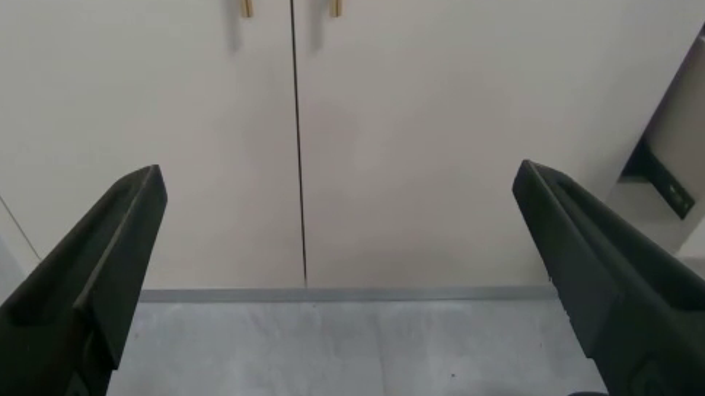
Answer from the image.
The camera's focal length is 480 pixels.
Prompt: What depth would a depth sensor at the camera report for the cabinet doors at (427, 105) in m? Return JSON.
Response: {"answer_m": 0.532}

Prompt: What's the depth to the point at (284, 88) in m? Return JSON.
Response: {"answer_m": 0.499}

Prompt: the depth at the point at (386, 189) in m? Return JSON.
Response: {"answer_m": 0.611}

